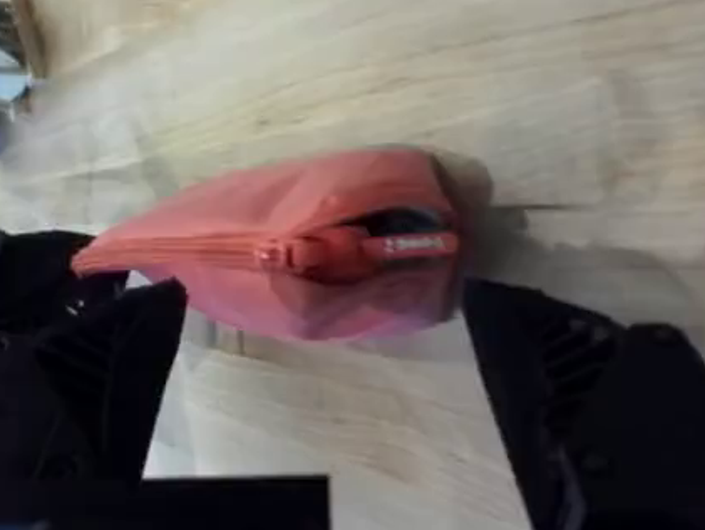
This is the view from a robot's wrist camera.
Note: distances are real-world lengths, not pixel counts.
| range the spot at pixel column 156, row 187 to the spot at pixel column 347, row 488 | 257 millimetres. |
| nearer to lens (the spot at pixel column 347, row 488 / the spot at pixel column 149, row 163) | The spot at pixel column 347, row 488. |
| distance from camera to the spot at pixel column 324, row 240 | 216 millimetres. |
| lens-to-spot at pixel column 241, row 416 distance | 413 millimetres. |
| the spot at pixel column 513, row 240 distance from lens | 253 millimetres. |
